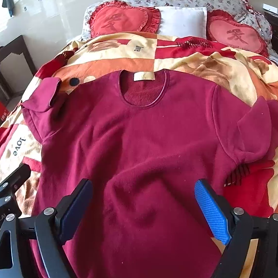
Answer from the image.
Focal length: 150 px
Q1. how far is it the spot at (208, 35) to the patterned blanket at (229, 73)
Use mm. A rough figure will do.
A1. Looks like 589 mm.

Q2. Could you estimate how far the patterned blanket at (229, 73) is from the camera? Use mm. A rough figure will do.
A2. Maybe 299 mm.

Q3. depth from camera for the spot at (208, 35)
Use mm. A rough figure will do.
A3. It's about 650 mm away.

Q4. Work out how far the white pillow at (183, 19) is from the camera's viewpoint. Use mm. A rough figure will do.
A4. Its depth is about 581 mm.

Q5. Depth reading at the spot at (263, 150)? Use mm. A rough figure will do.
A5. Approximately 164 mm.

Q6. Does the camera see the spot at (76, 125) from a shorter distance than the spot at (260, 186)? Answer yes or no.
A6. No.

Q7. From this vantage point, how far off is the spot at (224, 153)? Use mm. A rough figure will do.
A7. About 202 mm.

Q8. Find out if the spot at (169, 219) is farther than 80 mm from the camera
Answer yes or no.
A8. Yes.

